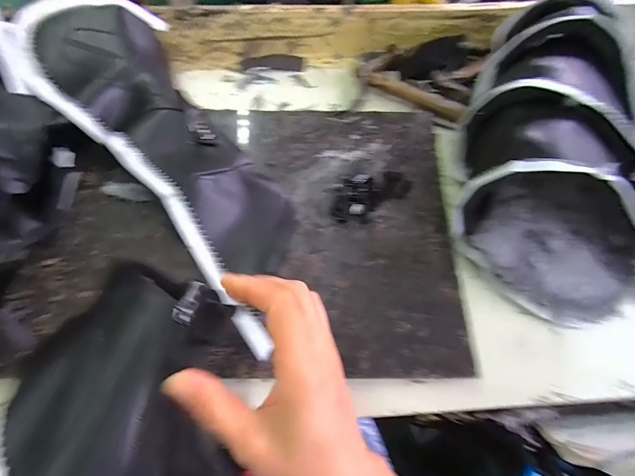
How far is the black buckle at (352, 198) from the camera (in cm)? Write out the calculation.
Edges: (360, 174), (360, 222)
Real span ≈ 6.0 cm
Apparent span = 222 − 174 = 48 px
Focal length ≈ 350 px
Distance from the camera = focal length × real span ÷ apparent span = 350 × 6.0 ÷ 48 = 43.8 cm
